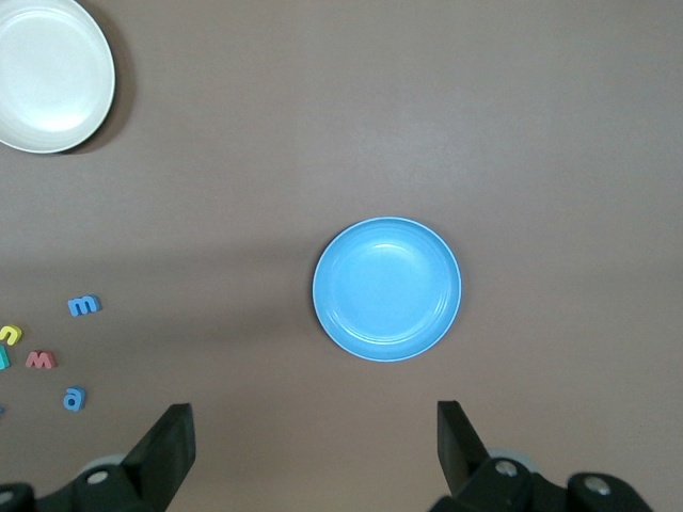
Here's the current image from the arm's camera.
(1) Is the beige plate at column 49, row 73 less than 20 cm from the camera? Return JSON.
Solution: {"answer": false}
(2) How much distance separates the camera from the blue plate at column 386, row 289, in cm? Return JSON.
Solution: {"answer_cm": 57}
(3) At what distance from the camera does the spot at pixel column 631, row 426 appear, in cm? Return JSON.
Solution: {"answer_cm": 60}
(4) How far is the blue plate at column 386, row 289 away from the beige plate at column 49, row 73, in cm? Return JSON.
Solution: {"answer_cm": 52}
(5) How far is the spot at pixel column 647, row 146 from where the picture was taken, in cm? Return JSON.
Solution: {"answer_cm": 55}
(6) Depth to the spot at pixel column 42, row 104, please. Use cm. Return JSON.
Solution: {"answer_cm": 53}
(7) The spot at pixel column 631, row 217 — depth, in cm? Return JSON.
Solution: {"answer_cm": 56}
